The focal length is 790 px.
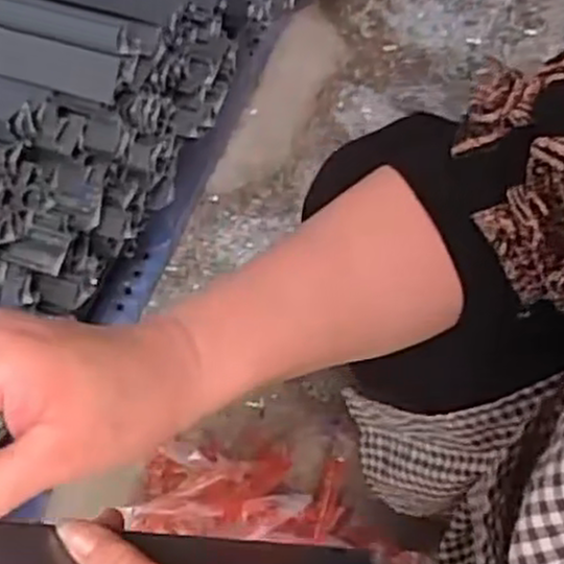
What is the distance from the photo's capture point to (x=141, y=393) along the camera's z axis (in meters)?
0.293

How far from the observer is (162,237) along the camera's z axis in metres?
0.966

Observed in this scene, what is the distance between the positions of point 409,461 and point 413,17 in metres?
0.729

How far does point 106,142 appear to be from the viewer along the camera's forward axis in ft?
2.052

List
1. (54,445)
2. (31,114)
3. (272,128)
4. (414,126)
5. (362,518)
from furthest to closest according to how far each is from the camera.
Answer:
(272,128) → (362,518) → (31,114) → (414,126) → (54,445)

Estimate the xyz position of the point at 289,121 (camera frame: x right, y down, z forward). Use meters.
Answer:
(0.010, -0.207, 1.044)

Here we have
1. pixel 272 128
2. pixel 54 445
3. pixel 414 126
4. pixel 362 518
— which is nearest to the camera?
pixel 54 445

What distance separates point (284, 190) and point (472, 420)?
56.6 cm

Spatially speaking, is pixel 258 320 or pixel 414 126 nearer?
pixel 258 320

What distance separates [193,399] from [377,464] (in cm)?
34.0

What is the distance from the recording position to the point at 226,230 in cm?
98.1

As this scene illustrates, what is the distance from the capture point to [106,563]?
1.114 ft

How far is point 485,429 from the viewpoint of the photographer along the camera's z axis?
0.487 metres

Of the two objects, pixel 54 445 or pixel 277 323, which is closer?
pixel 54 445

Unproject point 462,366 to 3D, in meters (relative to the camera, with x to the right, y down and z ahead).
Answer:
(0.111, 0.052, 0.485)

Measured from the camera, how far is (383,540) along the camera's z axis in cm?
78.9

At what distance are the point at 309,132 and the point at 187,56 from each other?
0.975ft

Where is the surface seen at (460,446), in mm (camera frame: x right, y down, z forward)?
(119, 111, 524)

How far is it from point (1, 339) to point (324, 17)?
0.934m

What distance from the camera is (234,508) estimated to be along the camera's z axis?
0.714m

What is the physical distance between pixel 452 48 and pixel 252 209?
0.355m

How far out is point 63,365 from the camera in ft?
0.915

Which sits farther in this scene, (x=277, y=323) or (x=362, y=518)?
(x=362, y=518)
